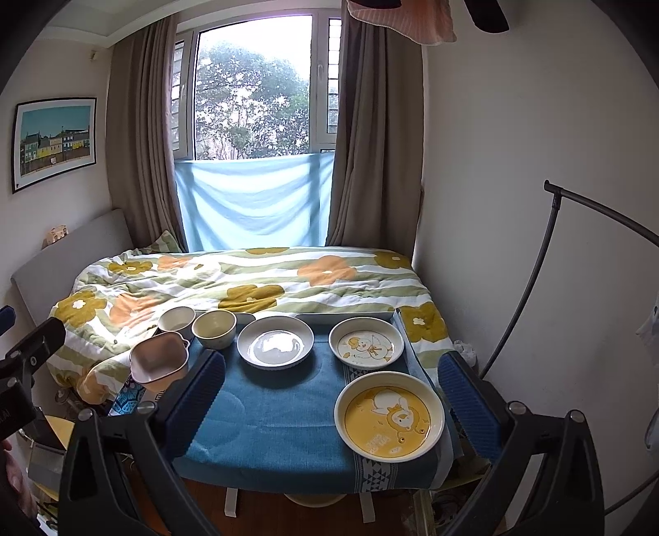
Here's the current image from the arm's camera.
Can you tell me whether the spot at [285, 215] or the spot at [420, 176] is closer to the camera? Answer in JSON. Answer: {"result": "spot at [420, 176]"}
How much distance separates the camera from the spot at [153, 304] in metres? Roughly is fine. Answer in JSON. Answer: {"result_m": 1.0}
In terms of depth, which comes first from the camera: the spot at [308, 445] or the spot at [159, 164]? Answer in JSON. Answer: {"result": "spot at [308, 445]"}
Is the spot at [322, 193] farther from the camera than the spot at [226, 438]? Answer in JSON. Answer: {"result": true}
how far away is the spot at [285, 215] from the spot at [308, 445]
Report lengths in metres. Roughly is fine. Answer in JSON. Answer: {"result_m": 1.5}
